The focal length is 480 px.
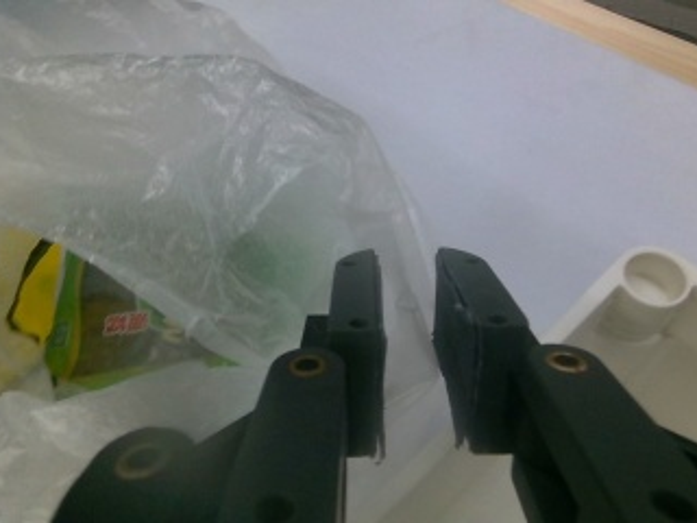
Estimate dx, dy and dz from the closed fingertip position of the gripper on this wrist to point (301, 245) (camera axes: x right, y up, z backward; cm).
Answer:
(-2.8, 1.2, -4.3)

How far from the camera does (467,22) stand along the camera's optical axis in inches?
12.72

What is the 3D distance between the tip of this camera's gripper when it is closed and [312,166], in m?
0.067

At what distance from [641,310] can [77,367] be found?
217 mm

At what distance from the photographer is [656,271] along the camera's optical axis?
128 millimetres

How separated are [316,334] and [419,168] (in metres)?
0.193

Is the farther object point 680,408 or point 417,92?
point 417,92

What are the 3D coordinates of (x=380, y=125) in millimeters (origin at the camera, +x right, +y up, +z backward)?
(19, 82, -284)

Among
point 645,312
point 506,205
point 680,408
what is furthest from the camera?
point 506,205

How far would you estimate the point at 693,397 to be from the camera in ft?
0.480

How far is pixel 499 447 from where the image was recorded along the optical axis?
2.94 inches

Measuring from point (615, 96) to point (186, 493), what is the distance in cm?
29.9

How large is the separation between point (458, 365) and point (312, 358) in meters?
0.027

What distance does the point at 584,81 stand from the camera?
0.276 m

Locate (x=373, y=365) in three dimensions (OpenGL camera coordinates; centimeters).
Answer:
(0.4, -1.7, -7.8)

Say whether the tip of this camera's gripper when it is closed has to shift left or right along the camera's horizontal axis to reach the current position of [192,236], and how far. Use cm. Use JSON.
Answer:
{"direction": "left", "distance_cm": 6.3}

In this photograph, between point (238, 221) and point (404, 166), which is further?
point (404, 166)

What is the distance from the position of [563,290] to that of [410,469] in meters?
0.135

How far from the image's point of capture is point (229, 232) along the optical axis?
156 millimetres

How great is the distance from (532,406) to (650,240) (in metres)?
0.193

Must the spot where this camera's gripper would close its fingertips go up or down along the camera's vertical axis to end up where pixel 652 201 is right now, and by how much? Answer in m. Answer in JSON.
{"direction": "up", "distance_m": 0.036}

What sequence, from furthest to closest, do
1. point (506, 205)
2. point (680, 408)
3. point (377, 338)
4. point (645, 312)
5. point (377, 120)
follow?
point (377, 120) > point (506, 205) > point (680, 408) > point (645, 312) > point (377, 338)

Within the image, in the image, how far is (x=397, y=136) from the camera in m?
0.278

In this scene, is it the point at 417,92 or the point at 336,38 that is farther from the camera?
the point at 336,38

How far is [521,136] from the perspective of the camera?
26.3 cm

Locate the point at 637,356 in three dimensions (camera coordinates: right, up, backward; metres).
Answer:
(0.092, -0.030, -0.147)

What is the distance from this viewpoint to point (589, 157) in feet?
0.811
